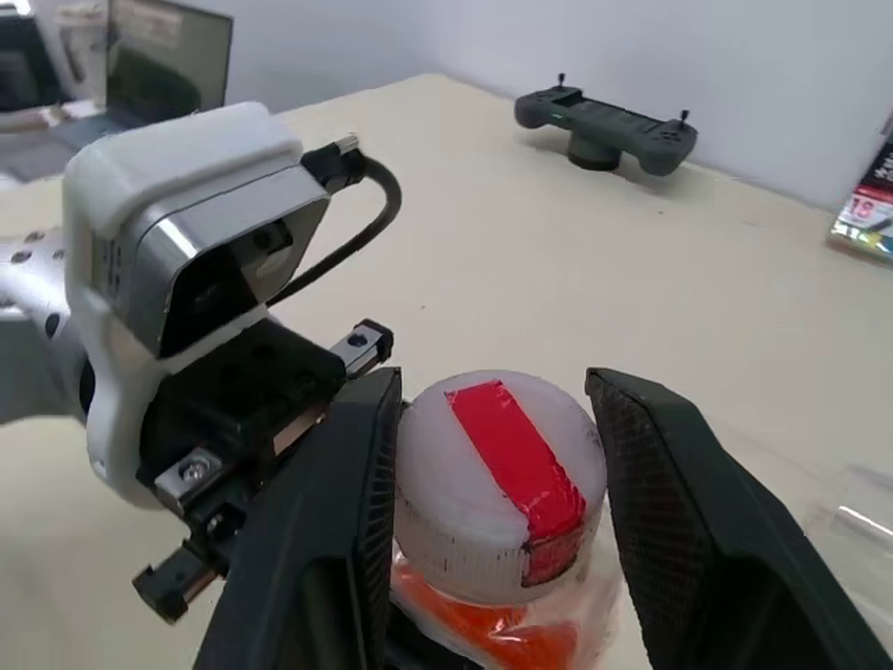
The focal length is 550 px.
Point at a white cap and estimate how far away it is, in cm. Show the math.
Position in the image: (500, 457)
Opposite edges: (497, 604), (504, 372)
Span in pixels = sqrt((504 - 497)^2 + (604 - 372)^2) = 232 px
Actual span ≈ 3.9 cm
Distance = focal length * actual span / span in pixels = 550 * 3.9 / 232 = 9.2 cm
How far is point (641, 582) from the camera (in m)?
0.08
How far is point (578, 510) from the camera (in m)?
0.08
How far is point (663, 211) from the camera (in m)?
0.56
